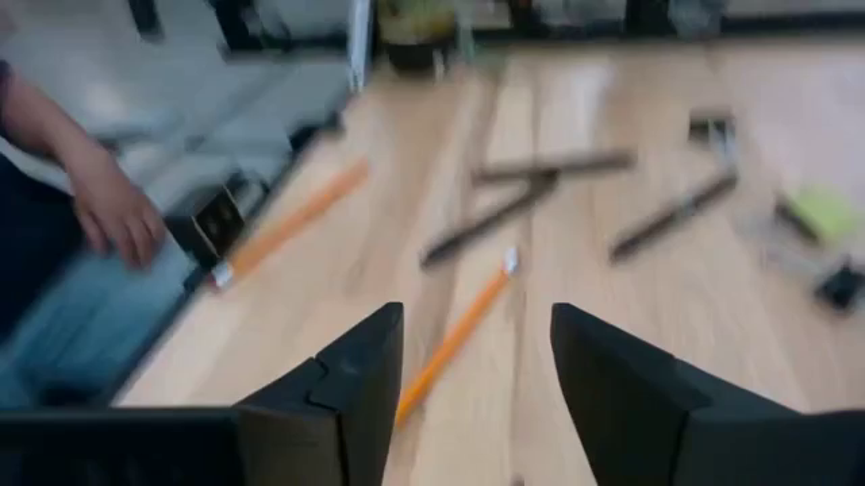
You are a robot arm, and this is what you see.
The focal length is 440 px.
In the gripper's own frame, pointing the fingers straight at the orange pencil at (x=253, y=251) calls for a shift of 15.4 centimeters to the left and 7.0 centimeters down.
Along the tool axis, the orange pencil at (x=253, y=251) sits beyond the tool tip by 22.4 centimeters.
